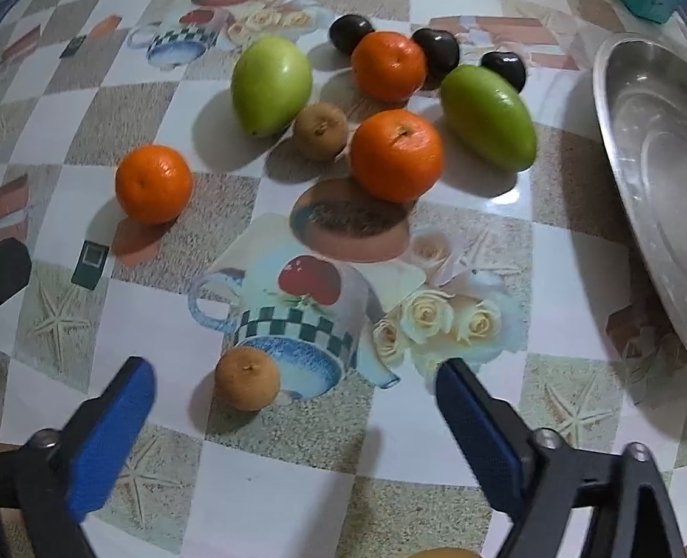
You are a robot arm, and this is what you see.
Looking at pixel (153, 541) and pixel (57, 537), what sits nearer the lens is pixel (57, 537).
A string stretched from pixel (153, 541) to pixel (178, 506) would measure 1.1 inches.
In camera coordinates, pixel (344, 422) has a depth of 5.6 inches.
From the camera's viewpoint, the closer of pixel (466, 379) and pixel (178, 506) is pixel (466, 379).
